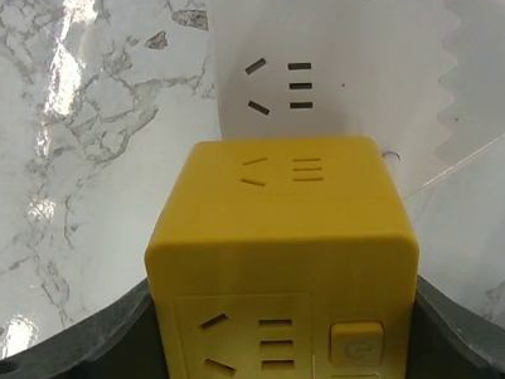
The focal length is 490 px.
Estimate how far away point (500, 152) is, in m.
0.22
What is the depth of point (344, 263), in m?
0.11
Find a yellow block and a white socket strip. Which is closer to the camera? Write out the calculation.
Yellow block: at (283, 253), depth ≈ 10.6 cm
White socket strip: at (350, 28), depth ≈ 17.7 cm
Depths: 10.6 < 17.7
Closer: yellow block
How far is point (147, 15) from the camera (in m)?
0.18
